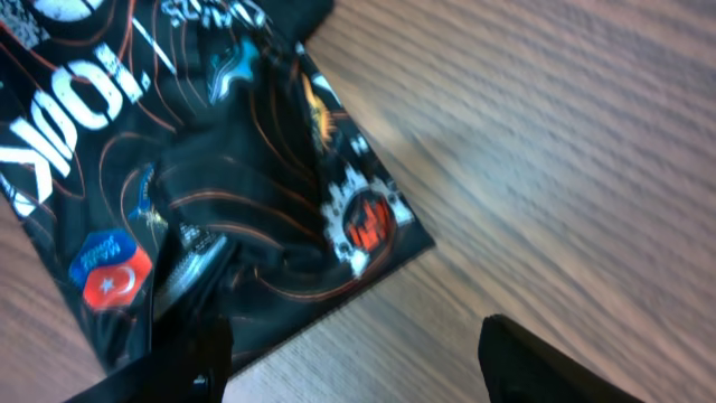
For the fingertips to be even with the fabric at (260, 184), the arm must advance 0.074 metres.
To aim directly at the fabric at (260, 184), the end effector must shift, in its own camera frame, up.
To reach the fabric at (260, 184), the hand has to go left.
